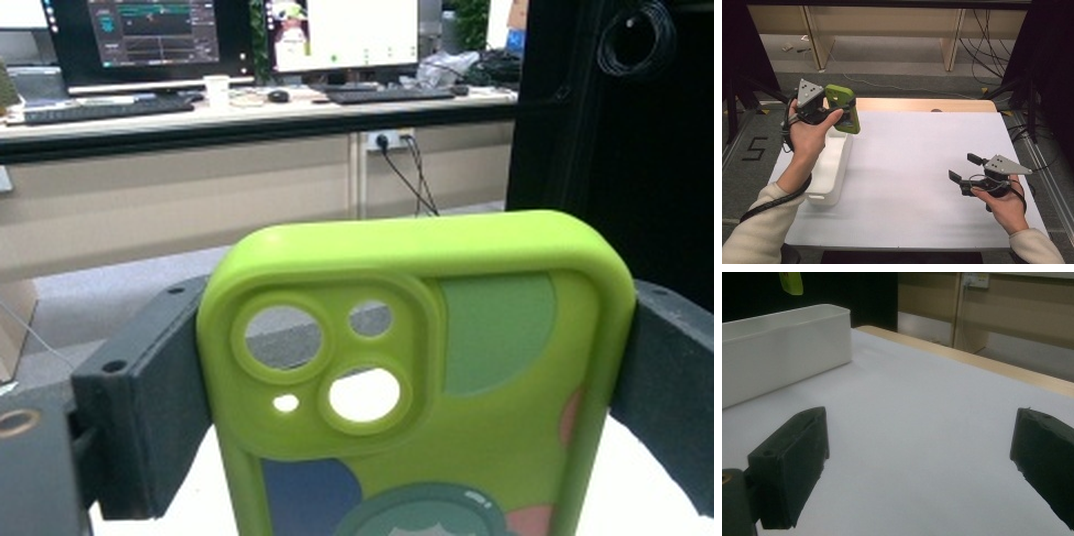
### Distance, the green phone case at [422, 381] to the spot at [652, 208]? (in inches) Leave out the unit.
54.7

### For the log: distance between the spot at [514, 70] and the spot at [520, 139]? (in inches) Leave out the unit.
27.9

### Assess if the spot at [260, 218] is at a larger distance from the camera than the spot at [520, 139]. (yes/no)
yes

### Please verify whether the lens is less than 6in from the green phone case at [422, 381]. (yes/no)
yes

### Is the spot at [462, 432] or is the spot at [652, 208] the farther one from the camera?
spot at [652, 208]

### Verify: the spot at [514, 70] has smaller depth from the camera than the spot at [184, 356]. (yes/no)
no

### Please report the distance between the lens and the spot at [543, 317]. (in inches) Leave out the unit.
3.1

